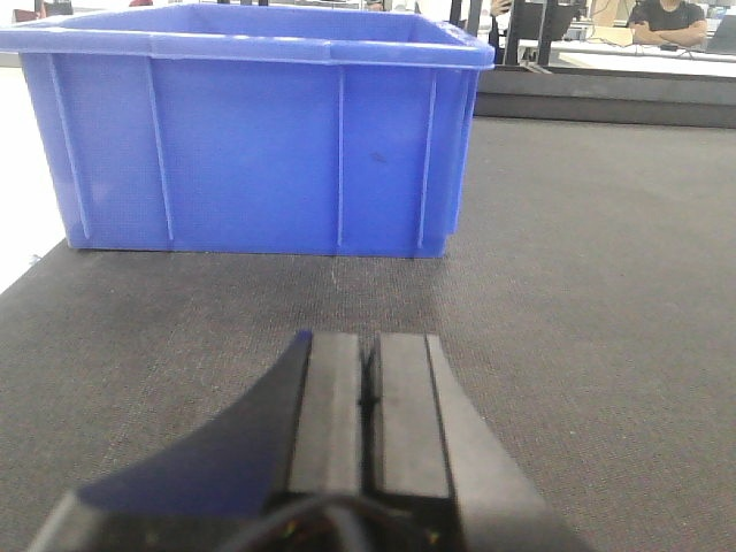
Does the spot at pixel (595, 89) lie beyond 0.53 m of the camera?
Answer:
Yes
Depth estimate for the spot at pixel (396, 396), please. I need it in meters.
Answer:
0.091 m or so.
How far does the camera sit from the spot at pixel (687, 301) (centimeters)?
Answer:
Around 43.2 cm.
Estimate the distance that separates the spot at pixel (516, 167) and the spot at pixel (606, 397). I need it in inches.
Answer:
About 18.2 in, straight-line.
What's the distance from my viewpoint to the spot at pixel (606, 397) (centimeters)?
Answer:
32.3 cm.
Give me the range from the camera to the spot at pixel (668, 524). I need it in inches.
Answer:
About 9.7 in from the camera.
